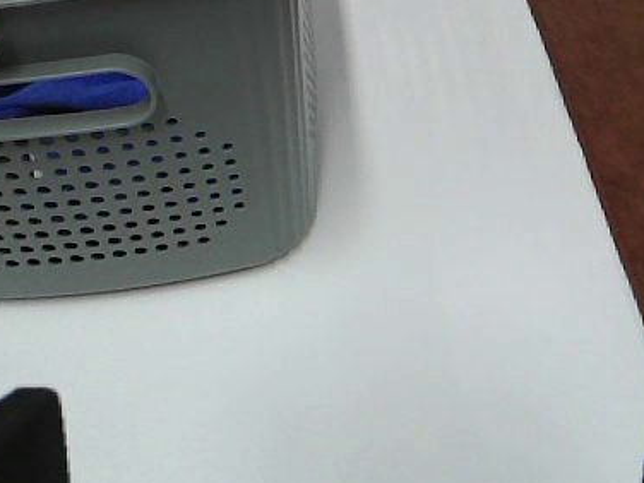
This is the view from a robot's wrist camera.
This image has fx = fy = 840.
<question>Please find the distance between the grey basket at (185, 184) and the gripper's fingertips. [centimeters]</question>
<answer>28.8 centimetres.</answer>
